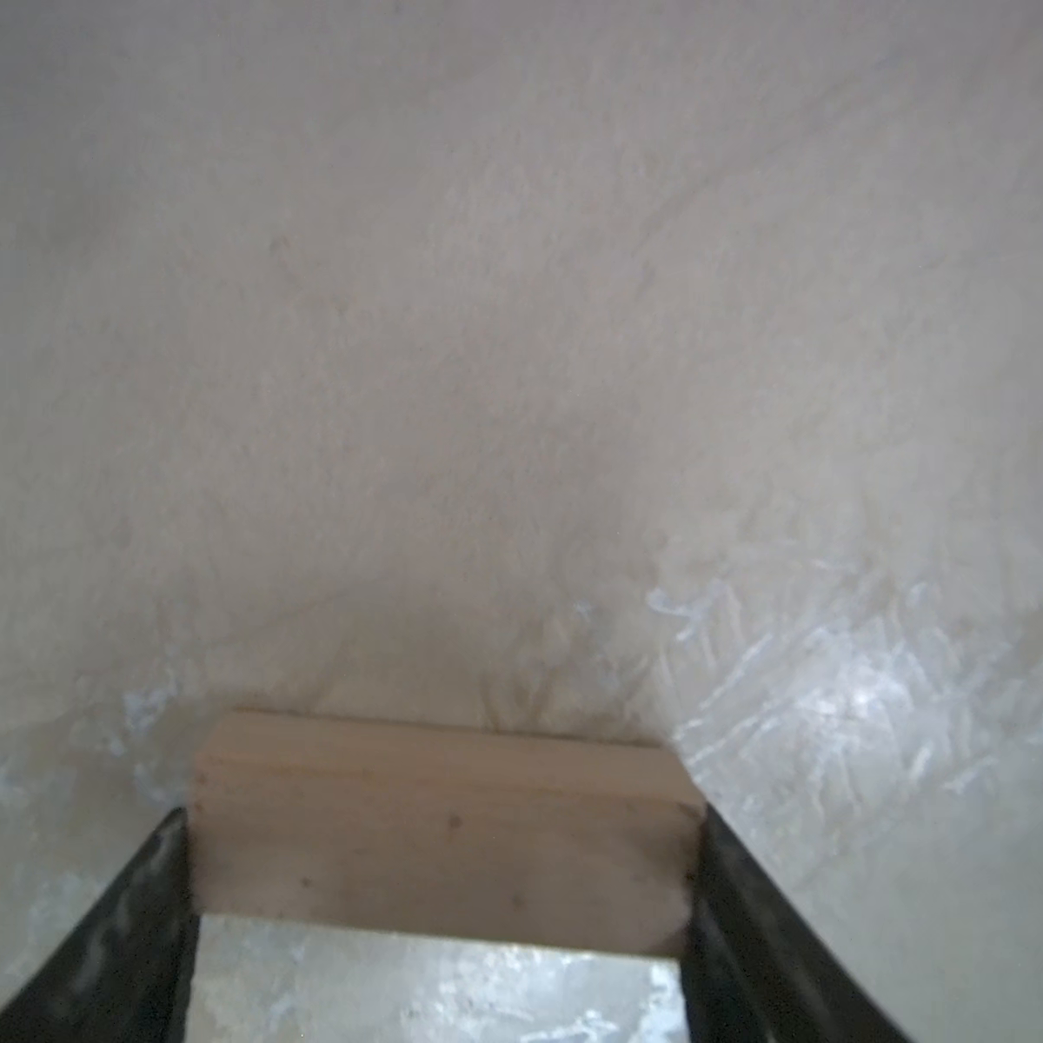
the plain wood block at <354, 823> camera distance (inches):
3
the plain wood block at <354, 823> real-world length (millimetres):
72
